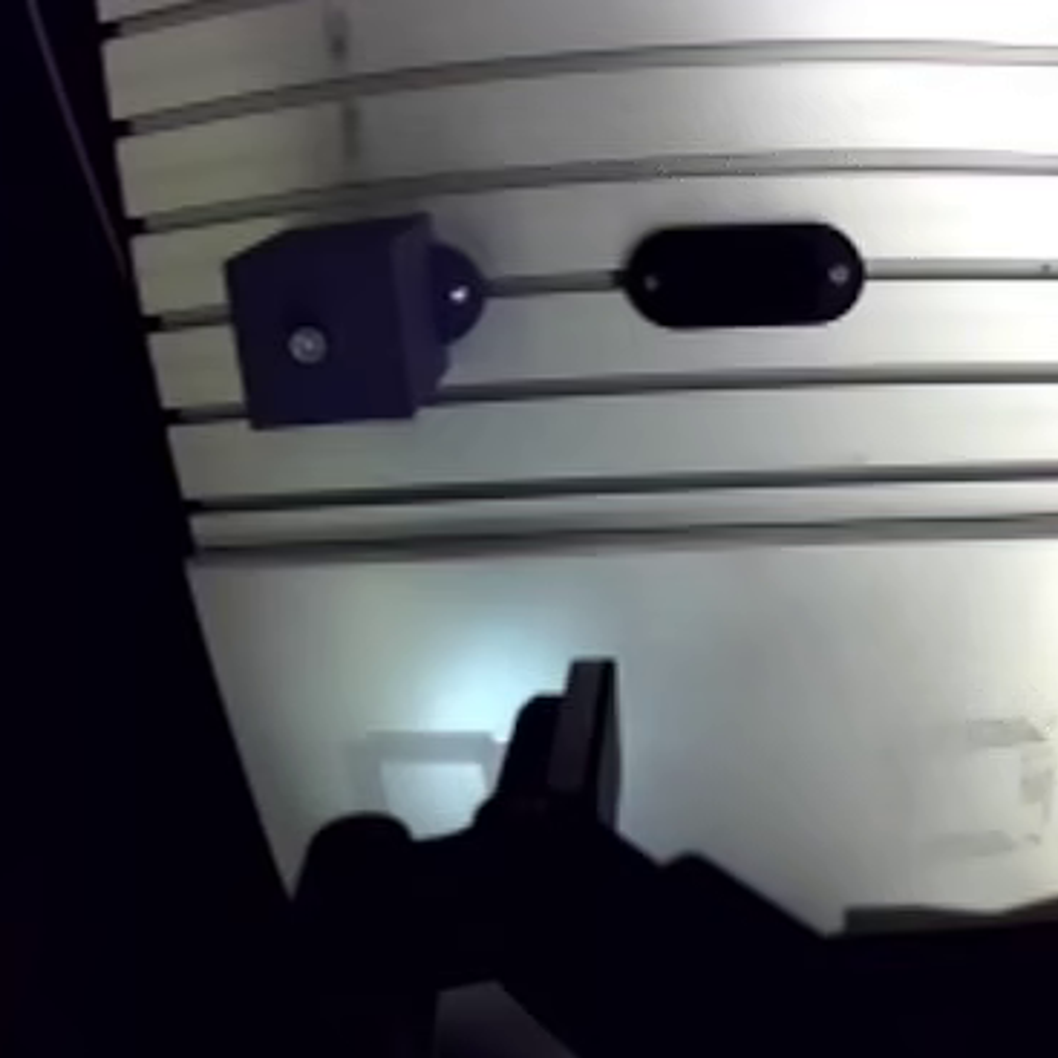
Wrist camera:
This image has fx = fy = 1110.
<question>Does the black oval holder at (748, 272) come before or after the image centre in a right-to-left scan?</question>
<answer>before</answer>
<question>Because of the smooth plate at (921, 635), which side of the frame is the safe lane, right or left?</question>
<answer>left</answer>
